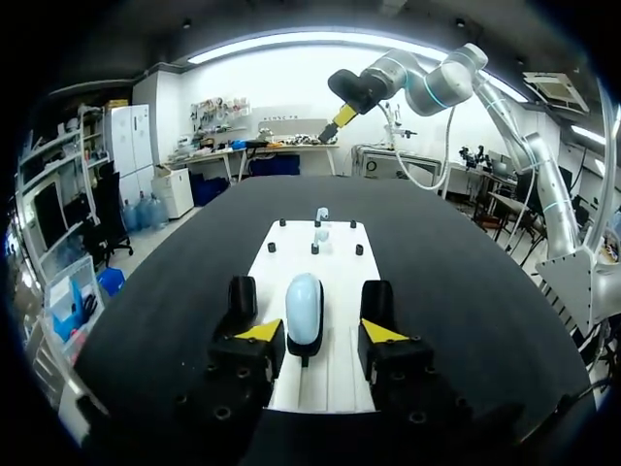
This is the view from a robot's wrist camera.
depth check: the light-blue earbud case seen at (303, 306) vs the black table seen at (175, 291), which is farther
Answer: the black table
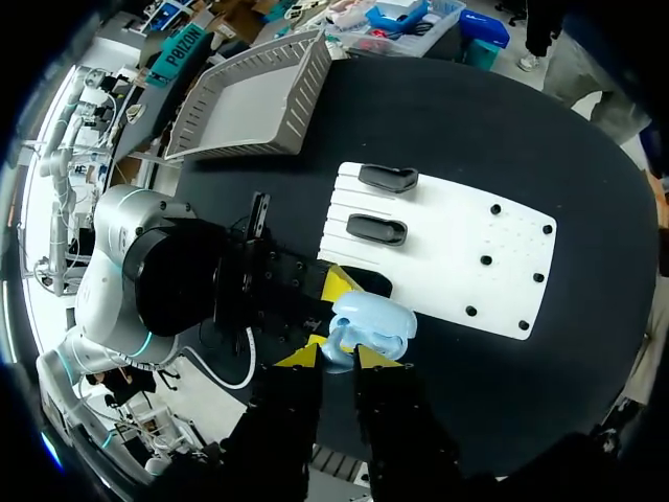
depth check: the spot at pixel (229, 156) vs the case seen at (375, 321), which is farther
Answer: the spot at pixel (229, 156)
